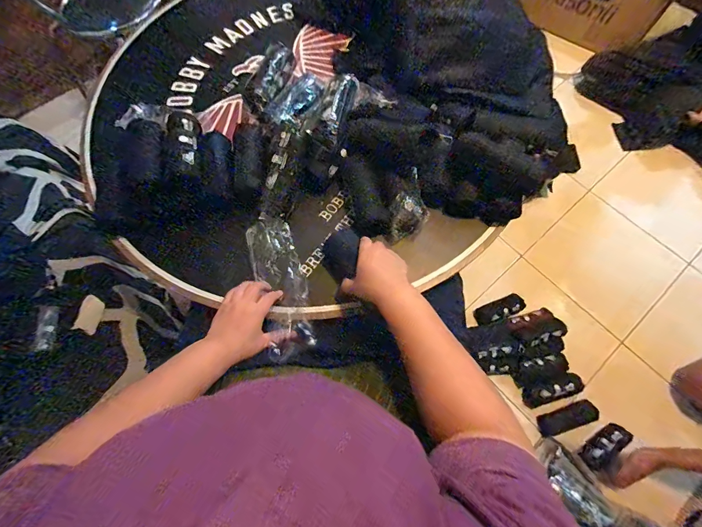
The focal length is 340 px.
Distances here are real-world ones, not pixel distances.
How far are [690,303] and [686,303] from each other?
14mm

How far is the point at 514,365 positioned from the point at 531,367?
0.044 meters

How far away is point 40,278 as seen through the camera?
0.933 metres

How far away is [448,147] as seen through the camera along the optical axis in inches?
24.56

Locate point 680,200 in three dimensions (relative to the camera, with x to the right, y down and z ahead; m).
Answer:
(1.249, -0.238, 1.282)

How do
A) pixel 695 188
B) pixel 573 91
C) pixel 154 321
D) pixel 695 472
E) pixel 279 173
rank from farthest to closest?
pixel 573 91 → pixel 695 188 → pixel 154 321 → pixel 695 472 → pixel 279 173

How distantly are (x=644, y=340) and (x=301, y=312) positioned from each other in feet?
3.933

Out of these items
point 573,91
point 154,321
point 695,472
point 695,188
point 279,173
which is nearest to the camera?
point 279,173

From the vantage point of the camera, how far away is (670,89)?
138.5 centimetres

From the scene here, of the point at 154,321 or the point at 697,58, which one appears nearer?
the point at 154,321

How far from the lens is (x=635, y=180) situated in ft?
4.466

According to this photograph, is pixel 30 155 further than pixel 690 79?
No

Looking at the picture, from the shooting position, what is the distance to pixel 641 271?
116.0 centimetres

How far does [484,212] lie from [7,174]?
1.466m

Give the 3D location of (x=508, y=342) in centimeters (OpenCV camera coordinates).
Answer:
(46.5, 23.2, 99.9)

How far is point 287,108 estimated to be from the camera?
0.683 m

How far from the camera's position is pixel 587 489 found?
0.789 m

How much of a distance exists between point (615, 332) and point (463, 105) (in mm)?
991

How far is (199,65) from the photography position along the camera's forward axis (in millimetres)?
803

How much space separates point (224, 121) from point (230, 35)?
254 mm

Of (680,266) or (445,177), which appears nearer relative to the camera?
(445,177)

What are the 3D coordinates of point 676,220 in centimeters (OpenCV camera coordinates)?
(122.1, -16.0, 127.2)

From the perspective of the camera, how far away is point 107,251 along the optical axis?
3.212 ft
